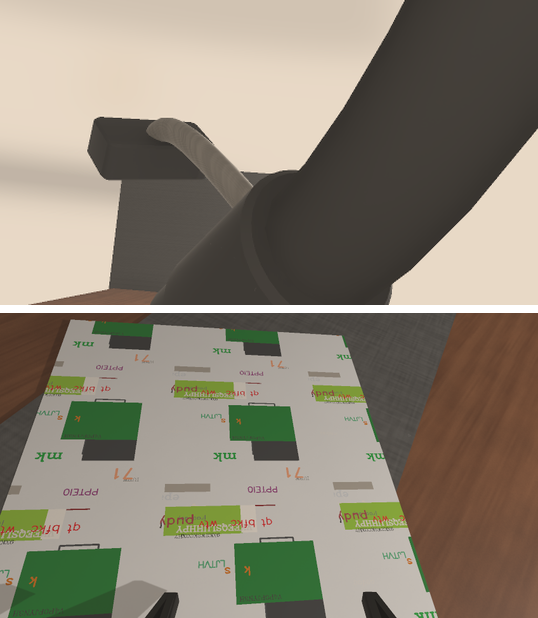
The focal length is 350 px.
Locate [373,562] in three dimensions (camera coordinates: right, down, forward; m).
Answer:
(0.054, 0.050, 0.184)

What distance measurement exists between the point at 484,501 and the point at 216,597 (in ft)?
0.563

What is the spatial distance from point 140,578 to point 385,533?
12.8cm

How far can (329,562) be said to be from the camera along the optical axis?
0.180 metres

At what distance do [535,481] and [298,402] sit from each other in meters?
0.165

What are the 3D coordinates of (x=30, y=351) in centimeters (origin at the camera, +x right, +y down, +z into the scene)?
(-16.2, -7.7, 23.9)

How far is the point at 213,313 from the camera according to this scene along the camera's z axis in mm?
286

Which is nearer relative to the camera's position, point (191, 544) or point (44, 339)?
point (191, 544)

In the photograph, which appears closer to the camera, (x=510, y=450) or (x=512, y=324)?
(x=510, y=450)

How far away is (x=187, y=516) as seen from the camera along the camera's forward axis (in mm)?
184

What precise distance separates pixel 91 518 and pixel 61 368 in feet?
0.373

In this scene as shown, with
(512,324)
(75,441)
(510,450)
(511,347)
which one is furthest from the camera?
(512,324)

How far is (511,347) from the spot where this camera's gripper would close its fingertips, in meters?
0.328

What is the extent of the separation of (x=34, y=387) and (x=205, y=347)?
0.375ft

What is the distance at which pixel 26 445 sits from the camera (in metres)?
0.195

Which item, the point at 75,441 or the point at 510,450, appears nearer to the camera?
the point at 75,441

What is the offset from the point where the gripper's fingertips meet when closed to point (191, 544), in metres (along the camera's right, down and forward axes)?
(-0.039, -0.011, 0.041)

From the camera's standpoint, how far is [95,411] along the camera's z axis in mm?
214

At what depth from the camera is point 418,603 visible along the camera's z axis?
174 mm

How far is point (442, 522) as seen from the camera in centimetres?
20.6

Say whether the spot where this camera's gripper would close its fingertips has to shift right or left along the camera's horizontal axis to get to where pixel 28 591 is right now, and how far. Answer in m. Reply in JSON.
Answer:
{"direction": "left", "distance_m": 0.106}

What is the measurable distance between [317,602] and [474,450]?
15.8 cm

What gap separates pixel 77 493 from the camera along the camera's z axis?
0.183 metres

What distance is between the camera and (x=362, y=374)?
0.879 ft

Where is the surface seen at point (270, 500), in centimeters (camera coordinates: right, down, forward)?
(0.1, 1.9, 19.6)

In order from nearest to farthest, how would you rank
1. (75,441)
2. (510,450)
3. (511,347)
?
(75,441), (510,450), (511,347)
